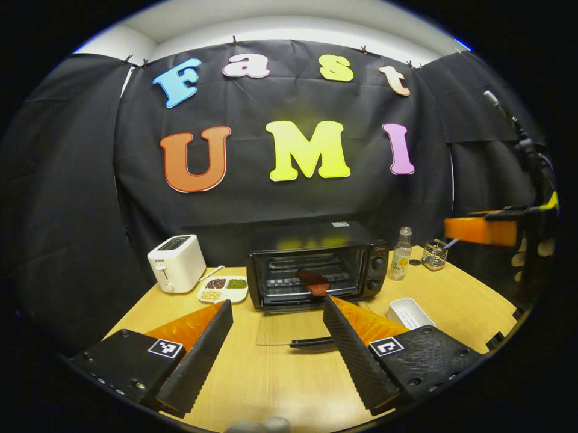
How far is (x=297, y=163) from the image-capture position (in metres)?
0.716

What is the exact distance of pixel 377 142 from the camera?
722 mm

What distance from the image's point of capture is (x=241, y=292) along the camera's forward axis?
0.490 metres

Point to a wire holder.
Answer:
(433, 254)

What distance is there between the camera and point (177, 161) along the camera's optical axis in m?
0.638

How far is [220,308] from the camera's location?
121mm

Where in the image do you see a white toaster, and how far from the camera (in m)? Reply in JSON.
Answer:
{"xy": [176, 270], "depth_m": 0.456}

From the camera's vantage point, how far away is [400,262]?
0.476 m

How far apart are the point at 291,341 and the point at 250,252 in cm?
23.8

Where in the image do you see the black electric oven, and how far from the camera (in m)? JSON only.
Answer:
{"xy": [318, 268], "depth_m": 0.546}

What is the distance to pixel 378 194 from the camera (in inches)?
29.91

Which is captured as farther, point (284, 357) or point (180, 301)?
point (180, 301)

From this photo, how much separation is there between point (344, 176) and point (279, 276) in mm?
506

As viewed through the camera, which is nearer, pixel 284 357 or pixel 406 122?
pixel 284 357

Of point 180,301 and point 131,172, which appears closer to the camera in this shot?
point 180,301

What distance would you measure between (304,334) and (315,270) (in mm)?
226

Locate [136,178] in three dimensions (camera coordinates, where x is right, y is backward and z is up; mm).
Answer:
(-633, -605, 186)

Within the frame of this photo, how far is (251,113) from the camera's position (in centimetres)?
66.1

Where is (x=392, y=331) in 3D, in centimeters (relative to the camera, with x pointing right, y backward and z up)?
(6.2, -8.0, -7.5)

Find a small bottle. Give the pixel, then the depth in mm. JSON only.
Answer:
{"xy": [401, 261], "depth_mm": 474}

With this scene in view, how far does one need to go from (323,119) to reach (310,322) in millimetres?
810
